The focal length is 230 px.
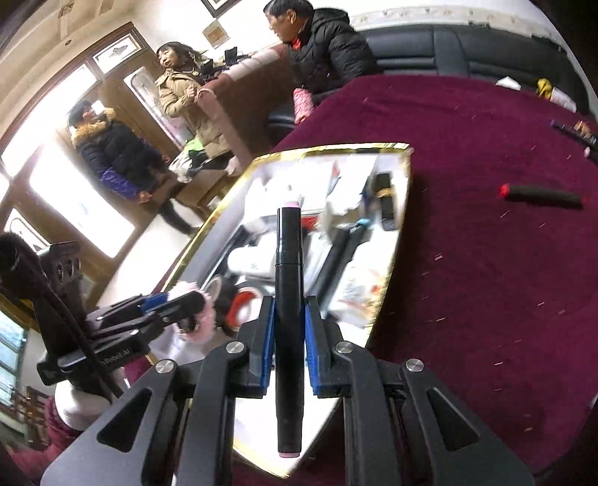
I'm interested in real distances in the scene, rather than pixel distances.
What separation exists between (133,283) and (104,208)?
3.156 ft

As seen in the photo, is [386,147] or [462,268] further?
[386,147]

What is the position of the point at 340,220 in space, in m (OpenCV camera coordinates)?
(0.050, -0.024, 0.215)

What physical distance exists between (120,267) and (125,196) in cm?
158.6

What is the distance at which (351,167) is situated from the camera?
8.94 inches

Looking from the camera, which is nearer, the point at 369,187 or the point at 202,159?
the point at 369,187

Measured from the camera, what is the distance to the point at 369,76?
1.549ft

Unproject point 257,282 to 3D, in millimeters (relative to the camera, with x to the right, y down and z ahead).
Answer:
(-29, 35, 217)

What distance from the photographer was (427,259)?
16.8 centimetres

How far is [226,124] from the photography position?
3.700 feet

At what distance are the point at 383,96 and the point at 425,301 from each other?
0.421 m

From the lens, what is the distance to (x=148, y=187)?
1.182m

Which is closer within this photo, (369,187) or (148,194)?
(369,187)

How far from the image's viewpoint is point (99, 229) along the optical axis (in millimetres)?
1924

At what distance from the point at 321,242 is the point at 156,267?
1929mm

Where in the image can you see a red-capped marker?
(542, 194)

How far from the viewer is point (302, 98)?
0.950 metres

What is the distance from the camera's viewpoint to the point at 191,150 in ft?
5.766
